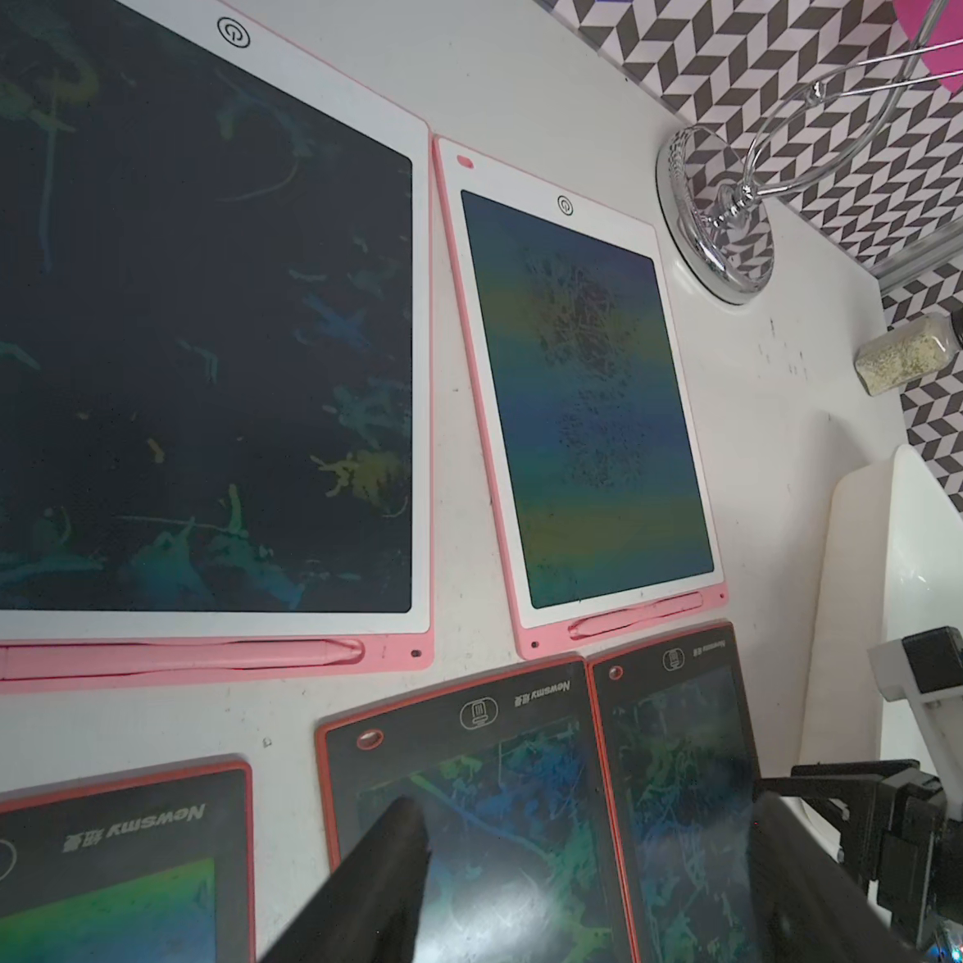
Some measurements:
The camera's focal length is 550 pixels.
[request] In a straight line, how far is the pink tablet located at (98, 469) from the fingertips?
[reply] It's 209mm.
